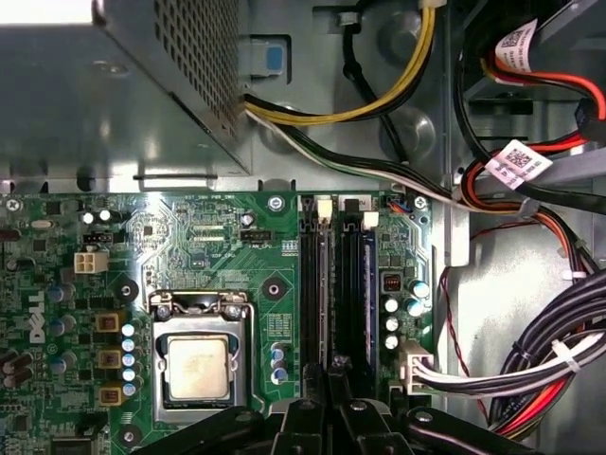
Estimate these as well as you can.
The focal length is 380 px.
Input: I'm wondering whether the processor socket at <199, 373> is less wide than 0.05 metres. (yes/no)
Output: yes
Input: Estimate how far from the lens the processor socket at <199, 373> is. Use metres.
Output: Approximately 0.185 metres.
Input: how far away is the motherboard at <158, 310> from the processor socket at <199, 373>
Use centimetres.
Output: 3.8 centimetres
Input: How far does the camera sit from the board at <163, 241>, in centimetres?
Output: Its depth is about 19.0 centimetres.
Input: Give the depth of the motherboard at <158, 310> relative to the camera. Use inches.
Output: About 7.4 inches from the camera.
